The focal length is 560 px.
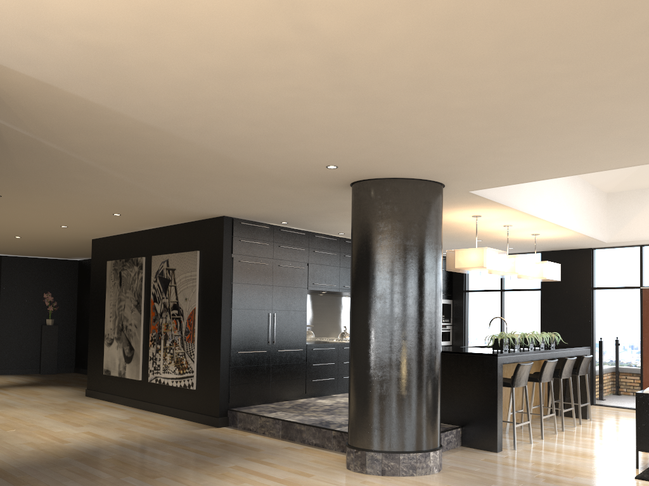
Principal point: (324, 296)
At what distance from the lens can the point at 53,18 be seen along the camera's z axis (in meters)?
2.48

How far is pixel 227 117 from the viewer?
12.1 ft

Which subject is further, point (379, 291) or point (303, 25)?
point (379, 291)

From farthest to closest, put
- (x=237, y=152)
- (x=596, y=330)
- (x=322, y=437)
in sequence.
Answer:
(x=596, y=330) → (x=322, y=437) → (x=237, y=152)

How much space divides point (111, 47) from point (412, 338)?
343 cm

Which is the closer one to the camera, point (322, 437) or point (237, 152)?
point (237, 152)

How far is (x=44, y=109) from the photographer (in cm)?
359

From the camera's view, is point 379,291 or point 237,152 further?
point 379,291

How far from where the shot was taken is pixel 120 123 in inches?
151

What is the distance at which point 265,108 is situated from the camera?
3515 millimetres

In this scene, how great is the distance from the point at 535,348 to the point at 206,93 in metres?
5.87

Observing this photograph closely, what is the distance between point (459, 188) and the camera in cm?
554

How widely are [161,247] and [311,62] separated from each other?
5.87 meters

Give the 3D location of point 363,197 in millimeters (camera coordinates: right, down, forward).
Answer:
(368, -933, 5277)

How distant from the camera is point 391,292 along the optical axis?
5.15 metres

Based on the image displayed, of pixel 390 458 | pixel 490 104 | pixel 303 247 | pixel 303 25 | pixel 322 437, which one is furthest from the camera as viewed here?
pixel 303 247

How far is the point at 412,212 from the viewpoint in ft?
17.0

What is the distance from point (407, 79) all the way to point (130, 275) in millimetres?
6741

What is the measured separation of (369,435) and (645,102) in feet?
11.1

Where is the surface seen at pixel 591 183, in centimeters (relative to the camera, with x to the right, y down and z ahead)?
(408, -173, 856)

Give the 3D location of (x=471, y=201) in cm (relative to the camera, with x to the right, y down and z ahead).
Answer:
(162, -104, 614)

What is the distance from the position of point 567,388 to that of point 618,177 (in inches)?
130

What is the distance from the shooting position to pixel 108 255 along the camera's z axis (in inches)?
367
